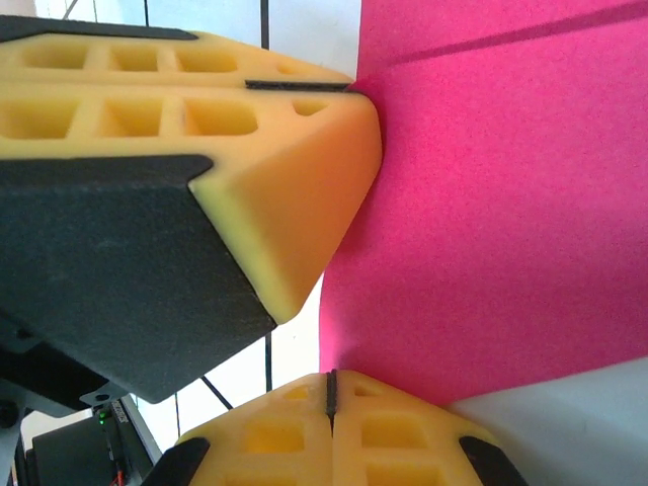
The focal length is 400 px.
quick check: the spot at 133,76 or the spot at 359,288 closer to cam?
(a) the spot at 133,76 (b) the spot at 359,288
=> a
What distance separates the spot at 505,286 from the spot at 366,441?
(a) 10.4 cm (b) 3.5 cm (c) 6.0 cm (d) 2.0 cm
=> b
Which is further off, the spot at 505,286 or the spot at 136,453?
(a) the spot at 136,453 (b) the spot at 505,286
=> a
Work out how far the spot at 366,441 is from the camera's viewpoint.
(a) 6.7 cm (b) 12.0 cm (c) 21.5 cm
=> a
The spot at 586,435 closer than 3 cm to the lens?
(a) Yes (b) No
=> b
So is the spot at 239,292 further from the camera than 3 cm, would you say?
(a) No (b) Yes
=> b
